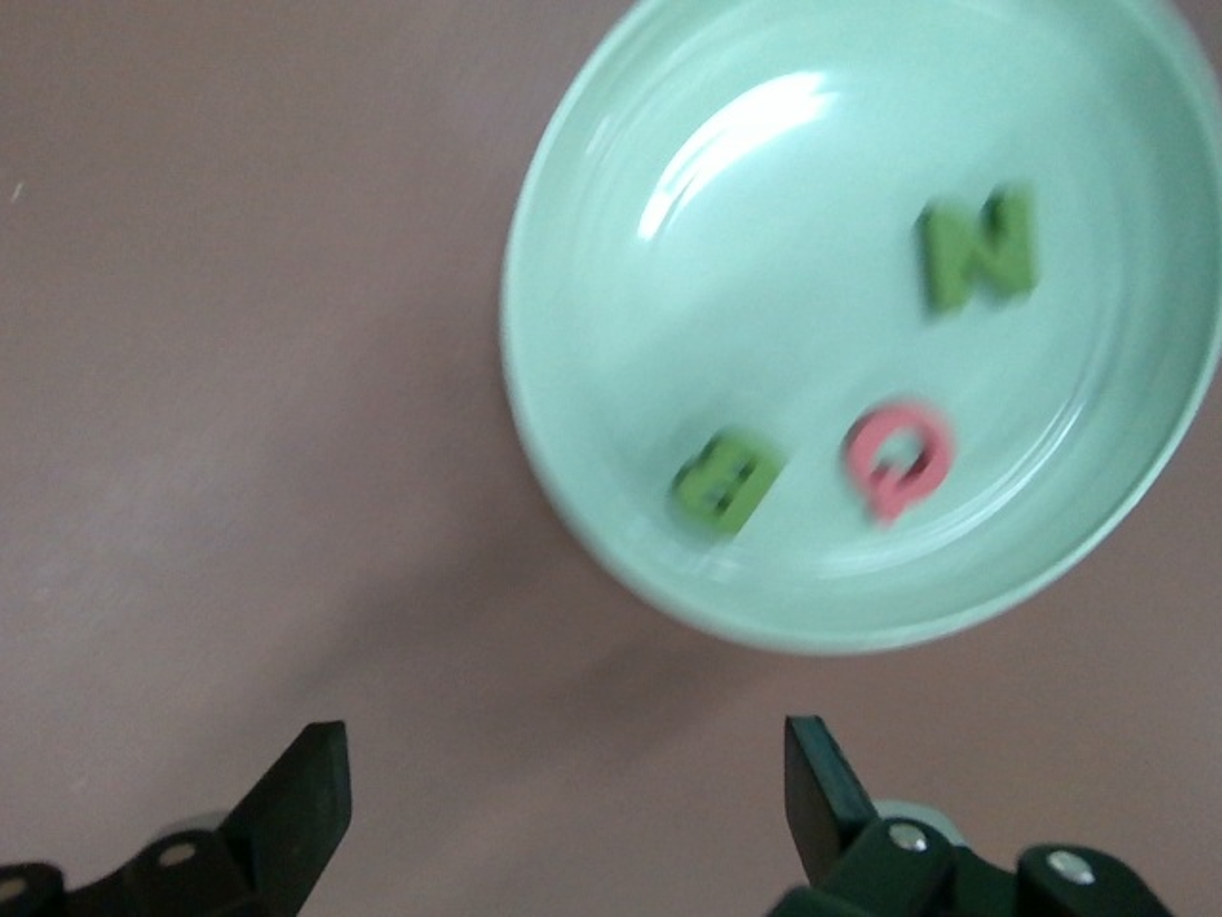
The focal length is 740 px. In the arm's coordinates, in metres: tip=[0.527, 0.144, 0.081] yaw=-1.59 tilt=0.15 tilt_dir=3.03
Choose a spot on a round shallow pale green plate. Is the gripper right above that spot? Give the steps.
Round shallow pale green plate: pixel (722, 266)
Going straight down, the gripper lands at: (584, 571)
Error right in the image ≈ 0.042 m
Error up in the image ≈ 0.098 m
Image right, in the arm's axes = (cos(yaw), sin(yaw)) = (cos(-1.59), sin(-1.59)) = (-0.019, -1.000)
Image up, in the arm's axes = (-sin(yaw), cos(yaw)) = (1.000, -0.019)
Move = error right × image right + error up × image up = 0.042 × (-0.019, -1.000) + 0.098 × (1.000, -0.019) = (0.097, -0.044) m
Target = tip + move = (0.527, 0.144) + (0.097, -0.044) = (0.624, 0.100) m
Distance to move = √(0.097² + (-0.044)²) = 0.107 m
Lined up (within 0.02 m)? 0.107 ≥ 0.02, so no
